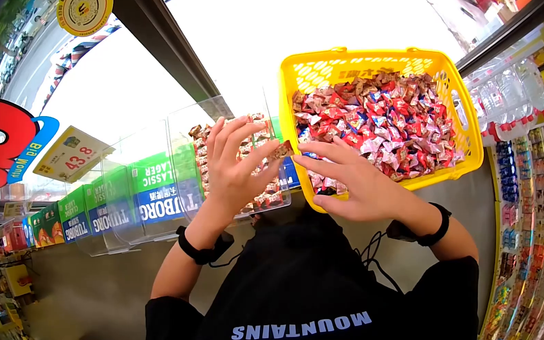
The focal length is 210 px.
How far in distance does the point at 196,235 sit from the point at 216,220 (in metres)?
0.05

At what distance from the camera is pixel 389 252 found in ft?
6.38

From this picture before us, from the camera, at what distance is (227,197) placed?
292 mm

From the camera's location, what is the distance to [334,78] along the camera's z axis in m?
0.46

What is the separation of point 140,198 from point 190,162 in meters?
0.23

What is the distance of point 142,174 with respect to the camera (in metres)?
0.62

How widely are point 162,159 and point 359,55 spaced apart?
0.63 m

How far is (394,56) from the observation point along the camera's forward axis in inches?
14.51

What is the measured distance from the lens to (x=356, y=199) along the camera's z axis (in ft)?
0.80

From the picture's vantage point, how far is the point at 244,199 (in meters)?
0.31

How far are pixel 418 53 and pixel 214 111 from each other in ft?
1.92

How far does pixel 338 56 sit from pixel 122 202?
0.80 meters

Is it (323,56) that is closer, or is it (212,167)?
(212,167)

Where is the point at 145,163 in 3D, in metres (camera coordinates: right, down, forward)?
(-0.427, -0.024, 0.622)

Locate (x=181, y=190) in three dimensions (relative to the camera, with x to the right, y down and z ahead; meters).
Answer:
(-0.274, 0.061, 0.598)

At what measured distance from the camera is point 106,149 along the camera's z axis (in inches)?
19.91

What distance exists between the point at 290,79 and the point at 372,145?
0.733ft

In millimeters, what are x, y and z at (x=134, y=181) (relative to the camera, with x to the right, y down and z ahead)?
(-476, 35, 614)

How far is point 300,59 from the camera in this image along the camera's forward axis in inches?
14.75

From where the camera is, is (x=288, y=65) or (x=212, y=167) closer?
(x=212, y=167)
